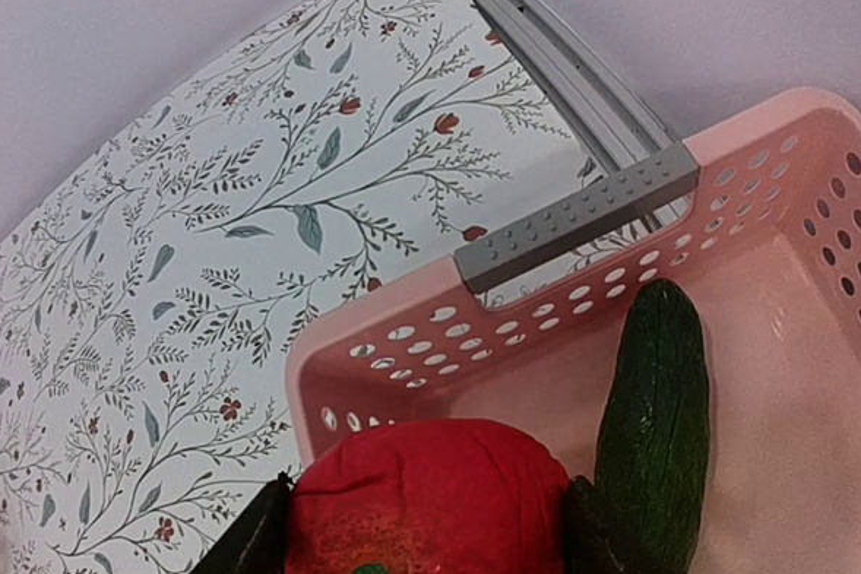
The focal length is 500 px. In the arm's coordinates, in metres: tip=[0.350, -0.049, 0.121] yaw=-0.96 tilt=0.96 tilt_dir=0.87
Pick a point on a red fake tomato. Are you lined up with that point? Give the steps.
Red fake tomato: at (433, 487)
Spot straight below the gripper: (427, 504)
Offset right in the image ≈ 0.010 m
Offset up in the image ≈ 0.003 m
Image right, in the arm's axes = (cos(yaw), sin(yaw)) = (cos(-0.96), sin(-0.96)) = (0.574, -0.819)
Image up, in the arm's axes = (-sin(yaw), cos(yaw)) = (0.819, 0.574)
Move = offset right * image right + offset up * image up = 0.010 * (0.574, -0.819) + 0.003 * (0.819, 0.574) = (0.008, -0.006) m
Target = tip + move = (0.350, -0.049) + (0.008, -0.006) = (0.358, -0.055) m
Length of the move = sqrt(0.008^2 + (-0.006)^2) = 0.010 m
Lined up (within 0.02 m)? 0.010 < 0.02, so yes
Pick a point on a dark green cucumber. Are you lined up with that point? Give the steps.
Dark green cucumber: at (652, 414)
Spot straight below the gripper: (427, 504)
Offset right in the image ≈ 0.054 m
Offset up in the image ≈ 0.021 m
Image right, in the arm's axes = (cos(yaw), sin(yaw)) = (cos(-0.96), sin(-0.96)) = (0.574, -0.819)
Image up, in the arm's axes = (-sin(yaw), cos(yaw)) = (0.819, 0.574)
Move = offset right * image right + offset up * image up = 0.054 * (0.574, -0.819) + 0.021 * (0.819, 0.574) = (0.048, -0.032) m
Target = tip + move = (0.350, -0.049) + (0.048, -0.032) = (0.398, -0.081) m
Length of the move = sqrt(0.048^2 + (-0.032)^2) = 0.058 m
Lined up (within 0.02 m)? 0.058 >= 0.02, so no
